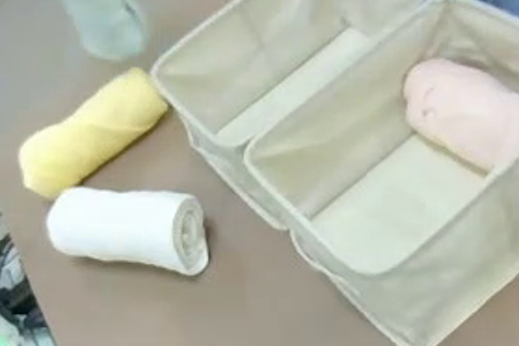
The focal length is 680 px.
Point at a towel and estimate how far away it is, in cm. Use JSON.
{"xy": [458, 103], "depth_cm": 64.4}
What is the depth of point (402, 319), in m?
0.558
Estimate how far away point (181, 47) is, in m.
0.777
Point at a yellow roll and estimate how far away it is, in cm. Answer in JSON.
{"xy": [69, 149], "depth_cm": 89.1}
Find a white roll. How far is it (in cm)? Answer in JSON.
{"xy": [118, 227], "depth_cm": 74.7}
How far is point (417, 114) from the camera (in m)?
0.690
